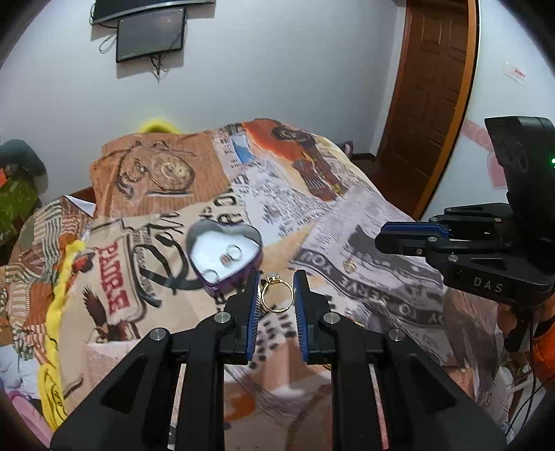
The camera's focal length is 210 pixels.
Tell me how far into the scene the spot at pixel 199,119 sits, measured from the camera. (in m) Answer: 1.183 meters
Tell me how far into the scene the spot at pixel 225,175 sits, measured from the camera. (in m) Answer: 0.567 meters
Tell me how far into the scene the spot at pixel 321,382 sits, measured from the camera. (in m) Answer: 0.140 meters
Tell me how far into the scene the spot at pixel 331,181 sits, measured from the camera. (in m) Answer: 0.525 meters
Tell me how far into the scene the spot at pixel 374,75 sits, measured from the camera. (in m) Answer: 1.482 meters
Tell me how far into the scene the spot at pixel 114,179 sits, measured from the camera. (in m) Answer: 0.391 meters
